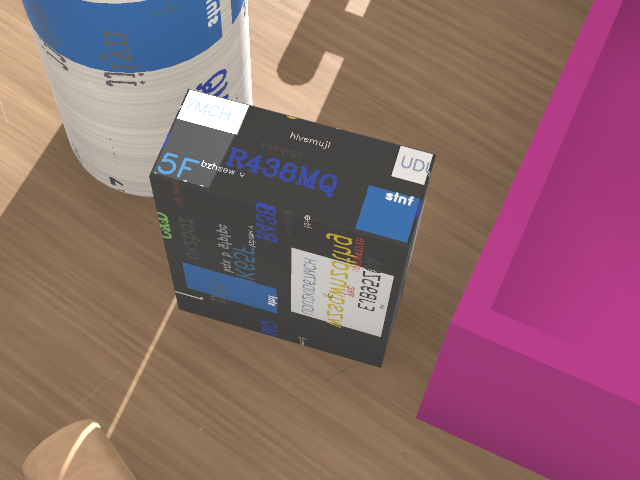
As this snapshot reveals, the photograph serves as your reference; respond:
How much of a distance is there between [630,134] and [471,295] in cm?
14.5

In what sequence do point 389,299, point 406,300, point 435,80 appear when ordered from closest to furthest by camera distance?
1. point 389,299
2. point 406,300
3. point 435,80

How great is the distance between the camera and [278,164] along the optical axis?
260mm

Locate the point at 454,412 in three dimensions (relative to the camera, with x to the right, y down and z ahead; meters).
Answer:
(0.040, 0.051, 0.299)

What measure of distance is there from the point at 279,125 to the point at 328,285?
48 millimetres

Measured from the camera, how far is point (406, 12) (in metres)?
0.395

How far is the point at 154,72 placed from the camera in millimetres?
288

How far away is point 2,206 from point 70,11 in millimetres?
105

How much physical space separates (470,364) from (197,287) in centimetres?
9.1

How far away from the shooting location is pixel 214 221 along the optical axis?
270 mm

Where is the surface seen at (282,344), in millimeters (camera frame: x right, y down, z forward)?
(-12, 34, 328)

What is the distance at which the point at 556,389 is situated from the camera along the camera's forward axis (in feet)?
0.839

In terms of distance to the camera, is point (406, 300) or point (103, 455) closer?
point (103, 455)

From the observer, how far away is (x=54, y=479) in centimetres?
28.1

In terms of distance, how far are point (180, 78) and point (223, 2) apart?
2.6cm

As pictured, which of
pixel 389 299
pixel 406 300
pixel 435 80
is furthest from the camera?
pixel 435 80

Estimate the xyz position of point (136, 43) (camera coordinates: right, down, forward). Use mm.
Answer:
(-50, -54, 276)

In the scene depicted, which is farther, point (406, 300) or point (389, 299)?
point (406, 300)

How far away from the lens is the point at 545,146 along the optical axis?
277 mm

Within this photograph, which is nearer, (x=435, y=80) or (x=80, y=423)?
(x=80, y=423)

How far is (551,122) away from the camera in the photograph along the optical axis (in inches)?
11.06

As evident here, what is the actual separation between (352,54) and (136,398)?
15.4 centimetres

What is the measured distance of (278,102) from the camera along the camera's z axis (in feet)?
1.223
